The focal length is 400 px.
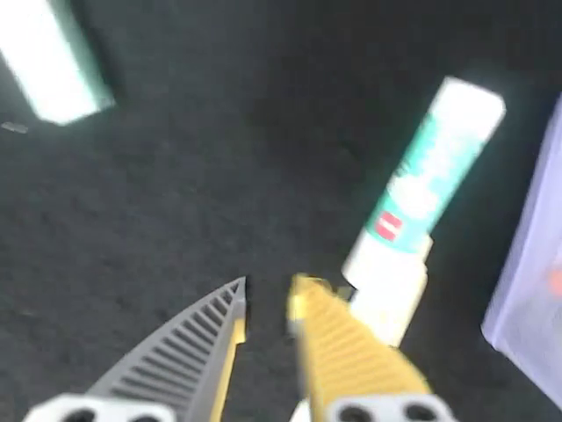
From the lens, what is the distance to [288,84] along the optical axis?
5.78 inches

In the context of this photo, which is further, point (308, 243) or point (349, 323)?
point (308, 243)

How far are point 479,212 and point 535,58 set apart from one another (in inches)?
2.46

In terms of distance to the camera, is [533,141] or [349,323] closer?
[349,323]

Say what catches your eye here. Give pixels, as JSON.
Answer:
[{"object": "glue stick", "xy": [421, 184]}]

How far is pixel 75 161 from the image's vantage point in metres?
0.16

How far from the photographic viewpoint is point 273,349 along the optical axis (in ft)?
0.66

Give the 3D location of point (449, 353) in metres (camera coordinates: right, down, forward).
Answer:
(0.091, 0.076, 0.206)

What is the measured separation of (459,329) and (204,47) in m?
0.17

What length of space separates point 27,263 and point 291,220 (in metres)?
0.12

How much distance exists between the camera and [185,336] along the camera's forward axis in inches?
3.88

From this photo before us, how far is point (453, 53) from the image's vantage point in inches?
5.66

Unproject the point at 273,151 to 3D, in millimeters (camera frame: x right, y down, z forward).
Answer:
(1, -21, 158)

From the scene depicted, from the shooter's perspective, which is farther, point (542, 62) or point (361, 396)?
point (542, 62)

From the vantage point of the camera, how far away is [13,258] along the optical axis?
0.604 ft

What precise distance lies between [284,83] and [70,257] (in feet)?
0.40

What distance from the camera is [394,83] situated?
0.486ft

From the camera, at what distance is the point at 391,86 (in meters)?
0.15
